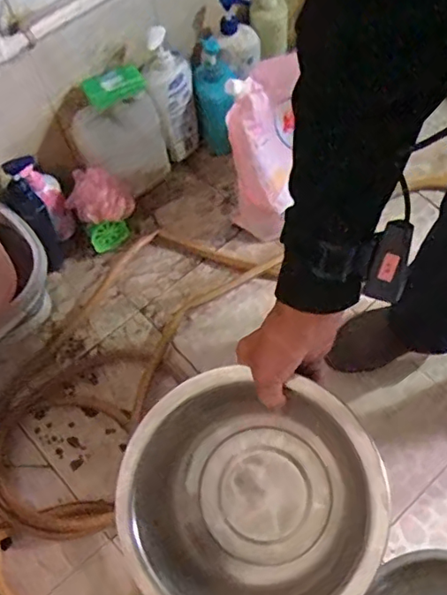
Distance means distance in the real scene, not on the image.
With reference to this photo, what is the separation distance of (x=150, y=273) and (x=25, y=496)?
0.47 metres

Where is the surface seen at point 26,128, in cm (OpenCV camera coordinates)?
(-34.6, -29.4, 104.4)

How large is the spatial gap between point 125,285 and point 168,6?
509 mm

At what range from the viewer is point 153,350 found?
1.05 metres

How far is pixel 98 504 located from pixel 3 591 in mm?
185

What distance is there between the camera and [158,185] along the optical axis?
48.01 inches

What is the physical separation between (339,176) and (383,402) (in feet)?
2.06

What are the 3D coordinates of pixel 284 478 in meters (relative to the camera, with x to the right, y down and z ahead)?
(0.075, 0.224, 0.660)

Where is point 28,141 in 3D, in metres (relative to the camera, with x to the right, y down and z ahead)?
(-0.351, -0.277, 1.066)

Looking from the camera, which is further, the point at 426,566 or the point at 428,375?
the point at 428,375

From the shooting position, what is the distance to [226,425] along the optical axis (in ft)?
2.20

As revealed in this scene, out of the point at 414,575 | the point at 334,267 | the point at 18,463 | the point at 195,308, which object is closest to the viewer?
the point at 334,267

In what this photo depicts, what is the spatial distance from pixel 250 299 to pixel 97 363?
31.4cm

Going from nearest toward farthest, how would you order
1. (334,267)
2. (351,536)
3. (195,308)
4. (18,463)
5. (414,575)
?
(334,267) → (351,536) → (414,575) → (18,463) → (195,308)

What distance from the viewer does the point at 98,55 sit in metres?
1.03

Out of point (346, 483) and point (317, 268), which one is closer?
point (317, 268)

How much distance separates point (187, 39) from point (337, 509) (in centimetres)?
95.1

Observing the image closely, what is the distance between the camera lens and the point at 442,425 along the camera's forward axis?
0.95 m

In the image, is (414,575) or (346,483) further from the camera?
(414,575)

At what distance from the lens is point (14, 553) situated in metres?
0.90

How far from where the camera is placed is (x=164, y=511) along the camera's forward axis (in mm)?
634

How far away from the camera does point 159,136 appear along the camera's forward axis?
1.13 m

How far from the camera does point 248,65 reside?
48.39 inches
